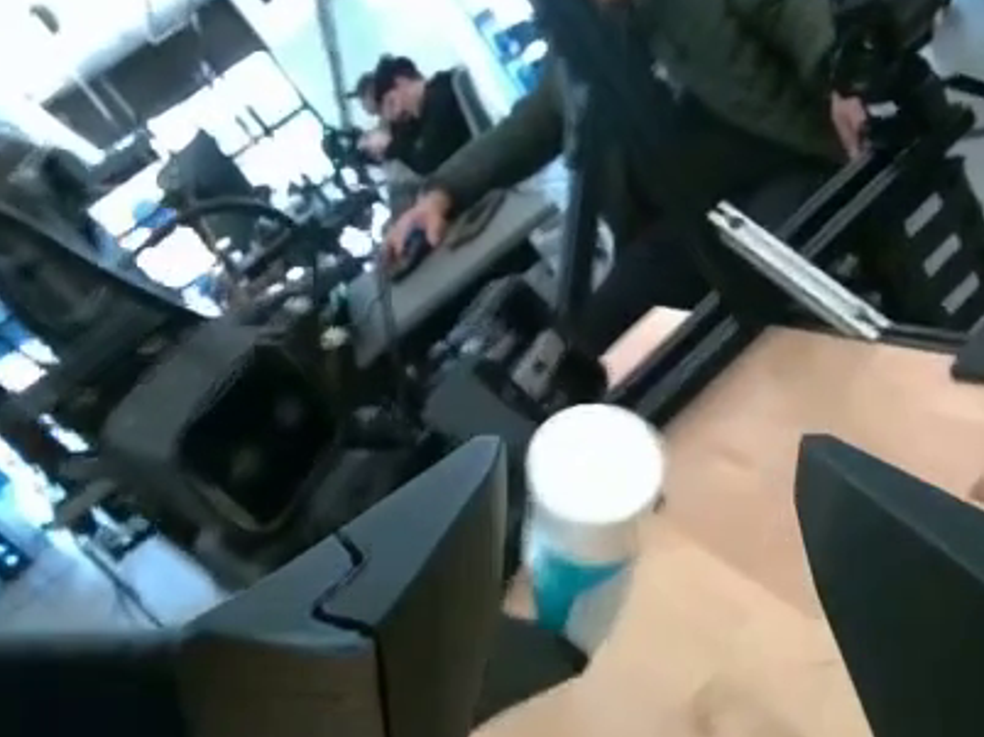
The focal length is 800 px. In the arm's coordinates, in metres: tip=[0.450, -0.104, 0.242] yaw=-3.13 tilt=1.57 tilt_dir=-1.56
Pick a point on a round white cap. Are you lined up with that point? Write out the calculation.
Round white cap: at (598, 451)
Spot straight below the gripper: below the image
Error right in the image ≈ -0.011 m
Error up in the image ≈ 0.019 m
Image right, in the arm's axes = (cos(yaw), sin(yaw)) = (cos(-3.13), sin(-3.13)) = (-1.000, -0.012)
Image up, in the arm's axes = (-sin(yaw), cos(yaw)) = (0.012, -1.000)
Move = error right · image right + error up · image up = -0.011 · (-1.000, -0.012) + 0.019 · (0.012, -1.000) = (0.011, -0.019) m
Goal = tip + move = (0.450, -0.104) + (0.011, -0.019) = (0.461, -0.123) m
Distance to move = √(0.011² + (-0.019)²) = 0.022 m
Lined up (within 0.02 m)? 0.022 ≥ 0.02, so no
